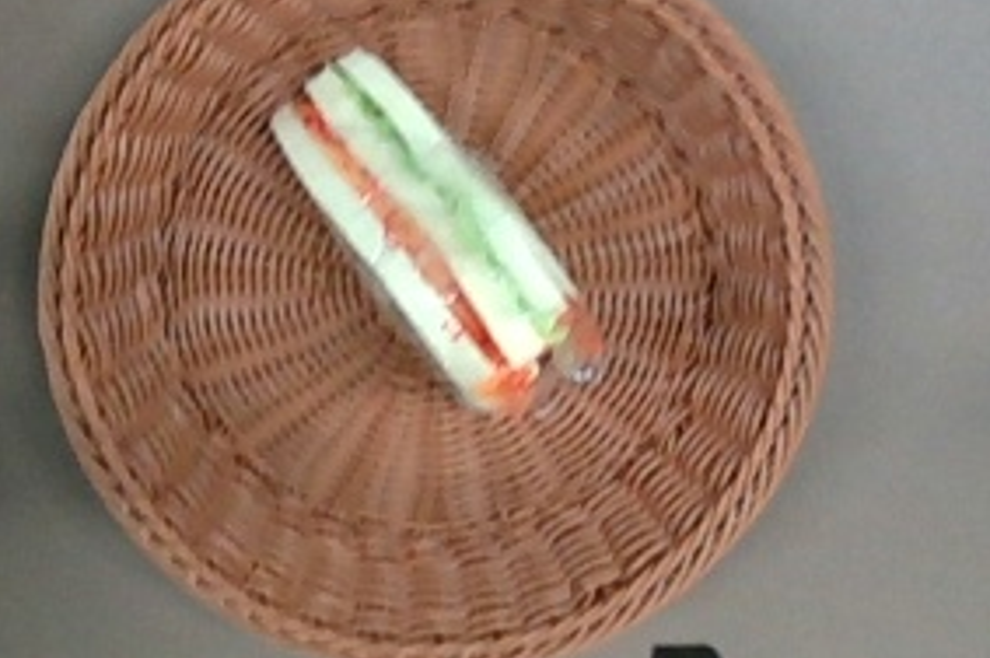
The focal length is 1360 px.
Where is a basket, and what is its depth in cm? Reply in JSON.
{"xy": [260, 428], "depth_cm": 55.5}
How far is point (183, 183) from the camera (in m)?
0.54
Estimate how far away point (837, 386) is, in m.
0.56
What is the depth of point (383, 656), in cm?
52.4
